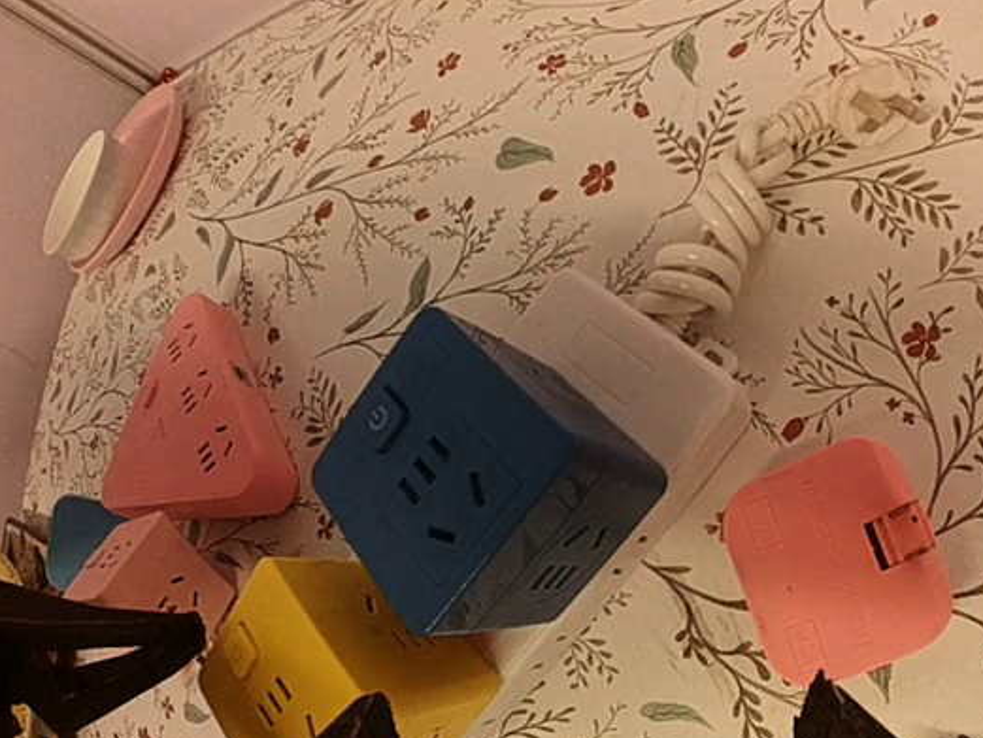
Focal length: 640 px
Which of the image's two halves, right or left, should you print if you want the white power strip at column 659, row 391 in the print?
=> Right
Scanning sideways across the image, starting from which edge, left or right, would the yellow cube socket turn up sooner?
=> Left
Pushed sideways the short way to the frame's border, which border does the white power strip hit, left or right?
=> Right
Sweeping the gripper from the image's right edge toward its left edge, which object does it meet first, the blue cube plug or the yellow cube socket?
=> The blue cube plug
